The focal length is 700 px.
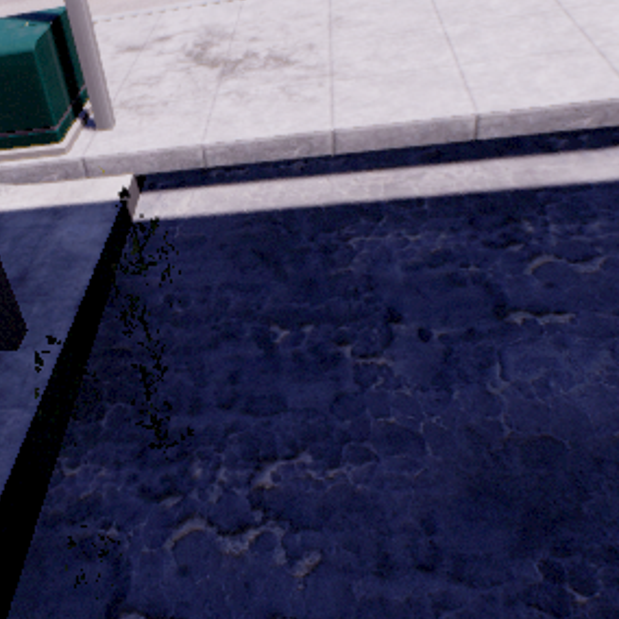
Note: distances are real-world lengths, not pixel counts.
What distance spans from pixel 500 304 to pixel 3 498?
3875 mm

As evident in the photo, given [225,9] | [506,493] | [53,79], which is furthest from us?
[225,9]

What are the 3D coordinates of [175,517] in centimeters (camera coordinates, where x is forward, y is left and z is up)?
(429, 86, -134)

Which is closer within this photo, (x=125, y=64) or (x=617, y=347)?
(x=617, y=347)

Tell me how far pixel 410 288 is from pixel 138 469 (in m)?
2.64

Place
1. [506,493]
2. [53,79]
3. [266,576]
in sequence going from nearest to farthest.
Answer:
1. [266,576]
2. [506,493]
3. [53,79]

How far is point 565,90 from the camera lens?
7123mm

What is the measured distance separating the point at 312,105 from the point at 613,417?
4233mm

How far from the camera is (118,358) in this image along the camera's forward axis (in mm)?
5445

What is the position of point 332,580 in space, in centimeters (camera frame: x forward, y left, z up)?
(396, -12, -156)

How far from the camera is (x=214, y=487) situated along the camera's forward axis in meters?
4.46

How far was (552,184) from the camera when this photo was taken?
271 inches

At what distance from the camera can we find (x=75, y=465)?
4.63 meters

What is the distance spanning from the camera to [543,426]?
4.79 meters

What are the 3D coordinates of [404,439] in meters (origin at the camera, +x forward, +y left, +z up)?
(4.73, -0.58, -0.87)

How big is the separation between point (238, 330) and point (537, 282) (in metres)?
2.29

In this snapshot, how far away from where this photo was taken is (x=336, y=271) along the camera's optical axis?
20.1ft

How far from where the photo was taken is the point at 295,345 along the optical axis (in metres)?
5.46

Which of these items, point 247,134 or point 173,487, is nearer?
point 173,487

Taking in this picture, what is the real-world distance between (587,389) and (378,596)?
2069 millimetres

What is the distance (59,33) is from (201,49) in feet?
7.99

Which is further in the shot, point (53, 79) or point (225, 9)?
point (225, 9)

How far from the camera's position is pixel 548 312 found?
5.60 metres
